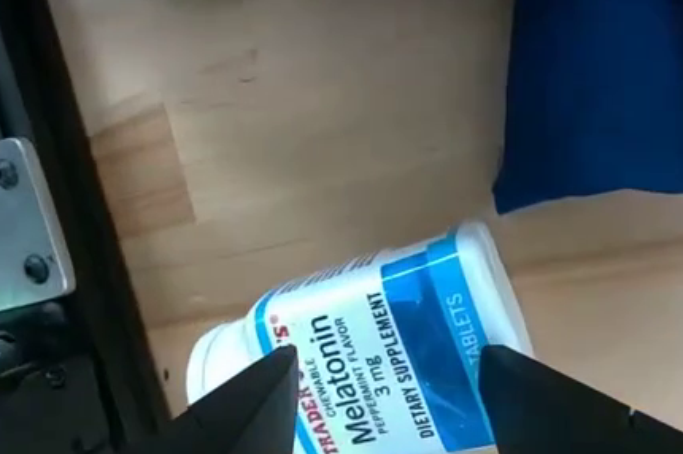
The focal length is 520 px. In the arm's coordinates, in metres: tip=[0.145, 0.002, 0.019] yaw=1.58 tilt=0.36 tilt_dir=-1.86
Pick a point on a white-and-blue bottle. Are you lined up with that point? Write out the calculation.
White-and-blue bottle: pixel (369, 373)
Where the gripper would land: (398, 361)
Offset right in the image ≈ -0.007 m
Offset up in the image ≈ -0.004 m
Image right, in the arm's axes = (cos(yaw), sin(yaw)) = (cos(1.58), sin(1.58)) = (-0.009, 1.000)
Image up, in the arm's axes = (-sin(yaw), cos(yaw)) = (-1.000, -0.009)
Move = offset right × image right + offset up × image up = -0.007 × (-0.009, 1.000) + (-0.004) × (-1.000, -0.009) = (0.004, -0.007) m
Goal = tip + move = (0.145, 0.002) + (0.004, -0.007) = (0.149, -0.005) m
Length of the move = √(0.004² + (-0.007)²) = 0.008 m
Lined up (within 0.02 m)? 0.008 < 0.02, so yes
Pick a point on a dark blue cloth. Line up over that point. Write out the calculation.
Dark blue cloth: pixel (677, 94)
Where the gripper would land: (398, 361)
Offset right in the image ≈ 0.052 m
Offset up in the image ≈ 0.056 m
Image right, in the arm's axes = (cos(yaw), sin(yaw)) = (cos(1.58), sin(1.58)) = (-0.009, 1.000)
Image up, in the arm's axes = (-sin(yaw), cos(yaw)) = (-1.000, -0.009)
Move = offset right × image right + offset up × image up = 0.052 × (-0.009, 1.000) + 0.056 × (-1.000, -0.009) = (-0.056, 0.051) m
Goal = tip + move = (0.145, 0.002) + (-0.056, 0.051) = (0.089, 0.053) m
Length of the move = √((-0.056)² + 0.051²) = 0.076 m
Lined up already (within 0.02 m)? 0.076 ≥ 0.02, so no
